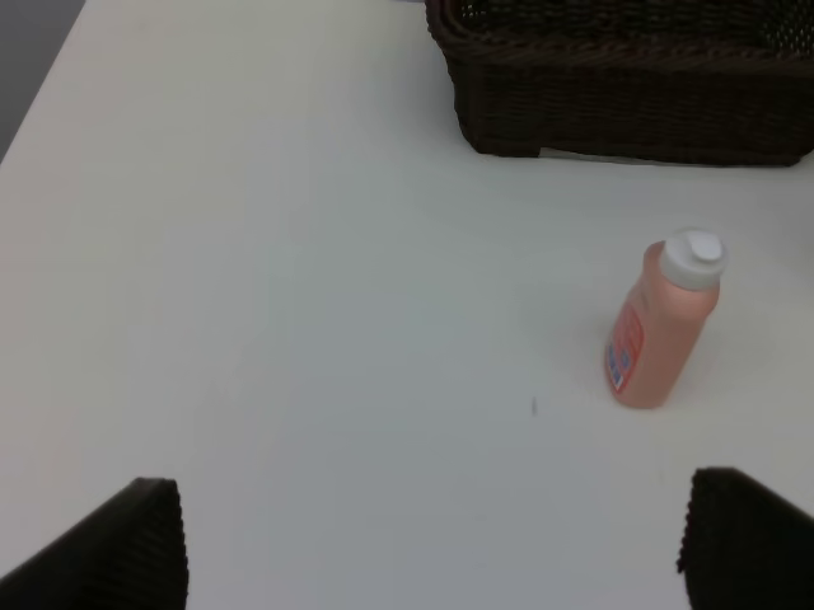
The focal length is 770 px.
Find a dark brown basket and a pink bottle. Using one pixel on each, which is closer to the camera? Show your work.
Dark brown basket: pixel (674, 81), depth: about 45.6 cm
Pink bottle: pixel (668, 305), depth: about 34.2 cm
Compare the depths: 34.2 < 45.6
Closer to the camera: pink bottle
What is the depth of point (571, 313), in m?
0.45
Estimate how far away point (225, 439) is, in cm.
39.7
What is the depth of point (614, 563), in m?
0.36
